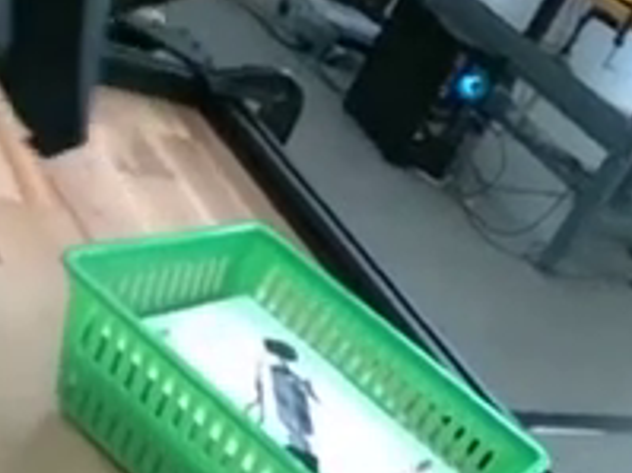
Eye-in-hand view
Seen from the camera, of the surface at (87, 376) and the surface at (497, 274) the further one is the surface at (497, 274).
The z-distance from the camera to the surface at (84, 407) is 0.3 m.
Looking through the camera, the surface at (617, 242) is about 3.5 m away.
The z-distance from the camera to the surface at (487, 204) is 3.5 m.
